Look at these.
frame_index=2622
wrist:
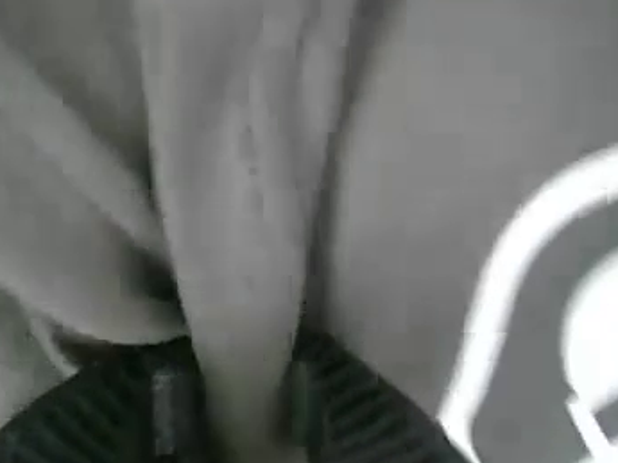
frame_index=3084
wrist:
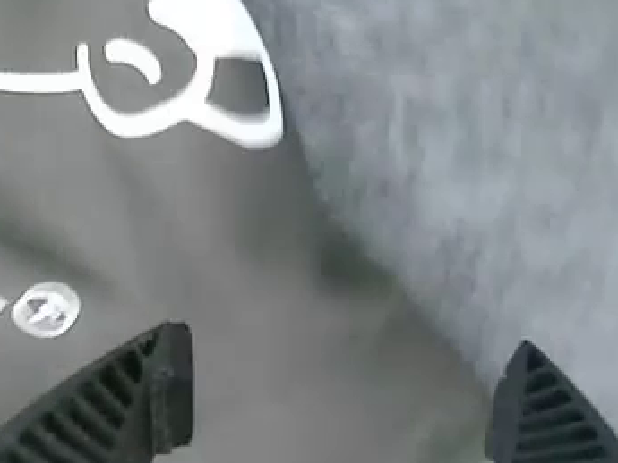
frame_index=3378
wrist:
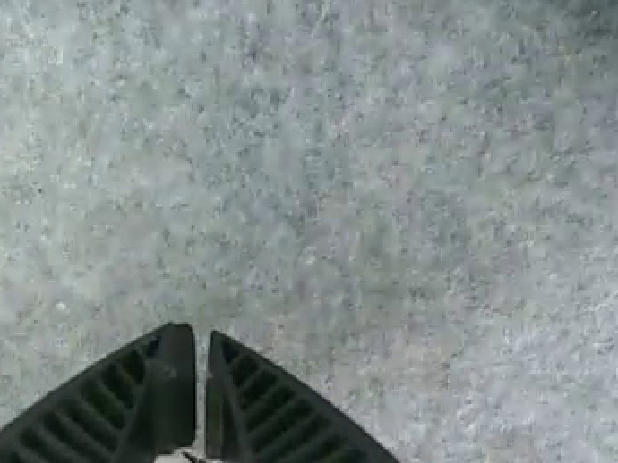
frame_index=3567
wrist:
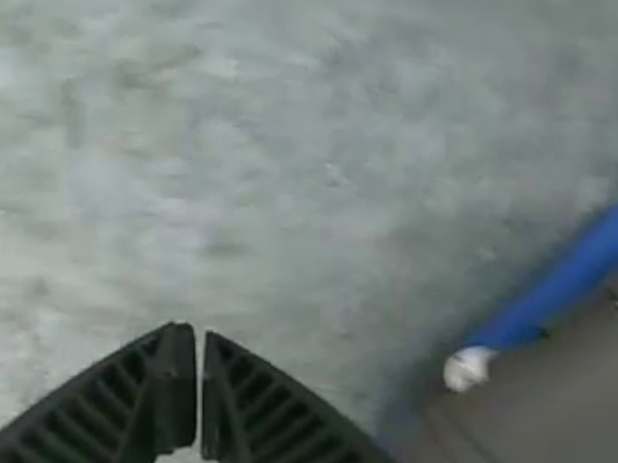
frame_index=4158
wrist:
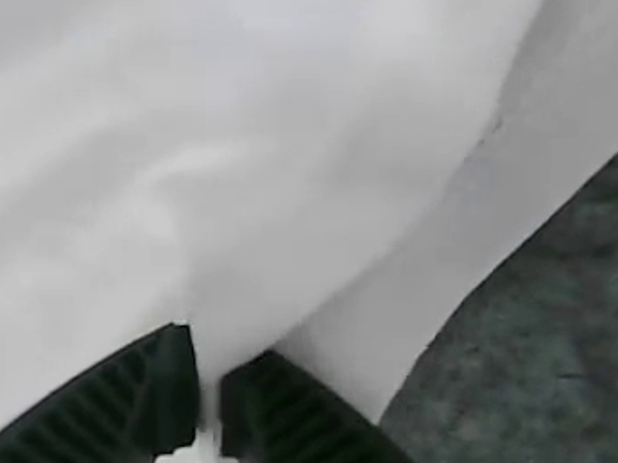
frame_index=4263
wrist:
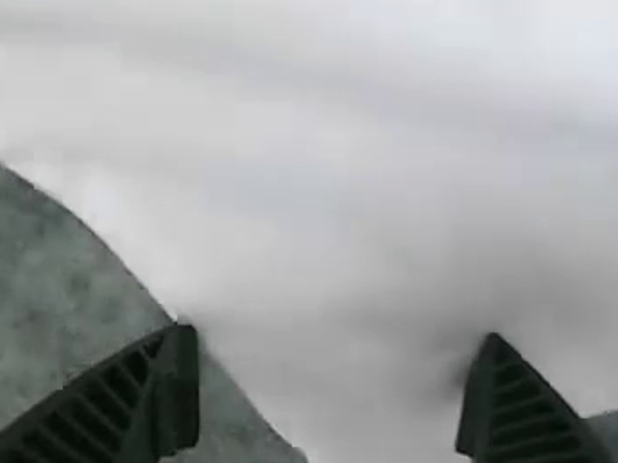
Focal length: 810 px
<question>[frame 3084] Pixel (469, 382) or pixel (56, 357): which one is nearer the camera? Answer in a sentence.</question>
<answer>Between pixel (469, 382) and pixel (56, 357), the one that comes first in depth is pixel (56, 357).</answer>
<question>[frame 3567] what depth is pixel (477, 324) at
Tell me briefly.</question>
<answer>Pixel (477, 324) sits 23.0 cm from the camera.</answer>
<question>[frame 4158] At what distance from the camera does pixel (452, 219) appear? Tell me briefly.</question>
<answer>Looking through the camera, pixel (452, 219) is about 12.4 cm away.</answer>
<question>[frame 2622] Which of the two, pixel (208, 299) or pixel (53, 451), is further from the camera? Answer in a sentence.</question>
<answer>Looking at pixel (208, 299) and pixel (53, 451), the one further back is pixel (208, 299).</answer>
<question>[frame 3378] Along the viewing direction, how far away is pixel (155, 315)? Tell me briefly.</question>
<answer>The camera sees pixel (155, 315) at a depth of 22.3 cm.</answer>
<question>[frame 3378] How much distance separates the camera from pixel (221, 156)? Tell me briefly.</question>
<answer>Pixel (221, 156) has a depth from the camera of 20.5 cm.</answer>
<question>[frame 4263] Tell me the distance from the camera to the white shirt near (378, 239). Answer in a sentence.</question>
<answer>Measured from the camera, the white shirt near (378, 239) is 11.7 cm away.</answer>
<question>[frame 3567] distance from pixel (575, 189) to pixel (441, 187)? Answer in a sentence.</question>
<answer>Taking depth into account, pixel (575, 189) and pixel (441, 187) are 3.6 cm apart.</answer>
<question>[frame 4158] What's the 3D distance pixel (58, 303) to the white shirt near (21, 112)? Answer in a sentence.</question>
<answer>A string stretched from pixel (58, 303) to the white shirt near (21, 112) would measure 3.4 cm.</answer>
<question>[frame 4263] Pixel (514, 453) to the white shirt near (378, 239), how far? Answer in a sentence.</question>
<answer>distance from pixel (514, 453) to the white shirt near (378, 239) is roughly 3.4 cm</answer>
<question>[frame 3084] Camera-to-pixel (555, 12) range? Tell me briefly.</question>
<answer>Measured from the camera, pixel (555, 12) is 17.6 cm away.</answer>
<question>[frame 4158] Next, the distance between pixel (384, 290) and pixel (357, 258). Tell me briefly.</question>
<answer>The distance of pixel (384, 290) from pixel (357, 258) is about 0.9 cm.</answer>
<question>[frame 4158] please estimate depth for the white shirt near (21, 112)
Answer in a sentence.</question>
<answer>The picture puts the white shirt near (21, 112) at a depth of 11.7 cm.</answer>
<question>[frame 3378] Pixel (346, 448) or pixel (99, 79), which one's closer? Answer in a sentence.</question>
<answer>In the comparison between pixel (99, 79) and pixel (346, 448), the closer to the camera is pixel (346, 448).</answer>
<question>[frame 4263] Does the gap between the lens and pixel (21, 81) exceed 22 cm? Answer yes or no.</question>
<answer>No.</answer>
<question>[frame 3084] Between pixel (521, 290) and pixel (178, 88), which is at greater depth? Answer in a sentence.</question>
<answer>Comparing pixel (178, 88) and pixel (521, 290), the more distant object is pixel (521, 290).</answer>
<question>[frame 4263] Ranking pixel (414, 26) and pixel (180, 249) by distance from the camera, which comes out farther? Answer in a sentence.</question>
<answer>Comparing pixel (414, 26) with pixel (180, 249), the object at greater depth is pixel (180, 249).</answer>
